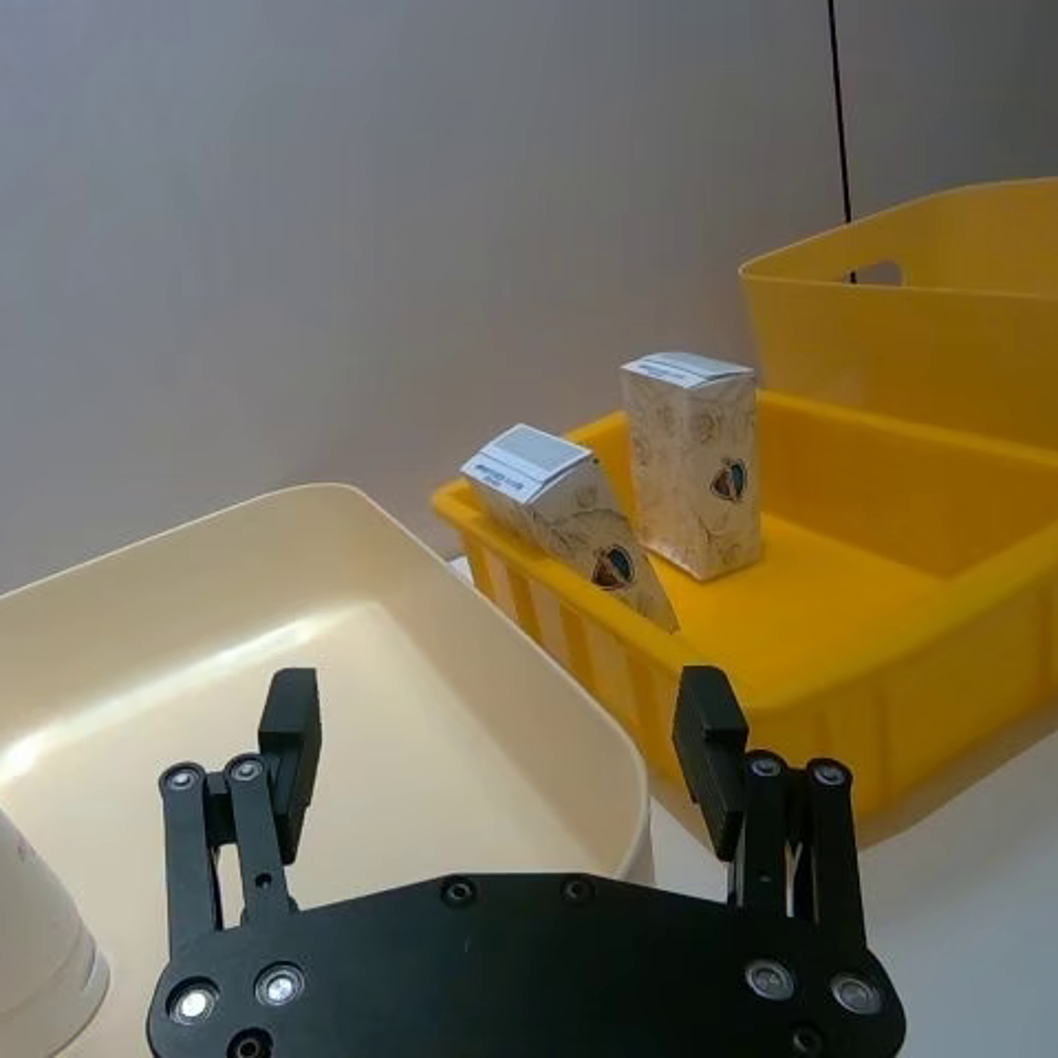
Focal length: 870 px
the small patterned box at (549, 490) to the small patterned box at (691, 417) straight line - 95 millimeters
